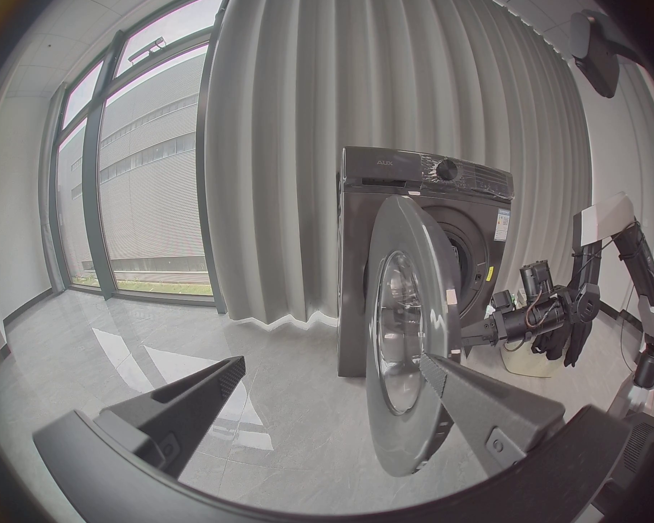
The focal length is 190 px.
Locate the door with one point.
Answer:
(408,333)

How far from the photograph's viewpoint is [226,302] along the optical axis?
1011 millimetres

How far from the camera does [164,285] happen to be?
134.6cm

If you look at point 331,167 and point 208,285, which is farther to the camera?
point 208,285

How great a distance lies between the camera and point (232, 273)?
38.62 inches

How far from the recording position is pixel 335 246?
929 mm

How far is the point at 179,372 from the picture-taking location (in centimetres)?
65.4

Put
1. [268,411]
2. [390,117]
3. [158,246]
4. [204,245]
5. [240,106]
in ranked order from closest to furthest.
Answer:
[268,411]
[240,106]
[390,117]
[204,245]
[158,246]

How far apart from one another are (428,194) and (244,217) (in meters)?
0.81

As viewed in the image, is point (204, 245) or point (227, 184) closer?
point (227, 184)

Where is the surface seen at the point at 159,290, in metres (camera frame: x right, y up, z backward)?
(-1.501, -0.252, -1.327)

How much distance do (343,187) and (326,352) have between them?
2.462ft

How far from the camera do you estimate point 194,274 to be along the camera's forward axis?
1318 millimetres

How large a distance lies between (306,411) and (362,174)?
2.611 feet

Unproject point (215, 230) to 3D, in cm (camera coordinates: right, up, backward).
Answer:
(-58.2, 16.5, -88.5)

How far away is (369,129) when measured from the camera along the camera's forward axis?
79.5 cm

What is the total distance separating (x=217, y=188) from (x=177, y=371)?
91.8cm

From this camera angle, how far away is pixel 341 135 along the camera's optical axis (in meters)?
0.78
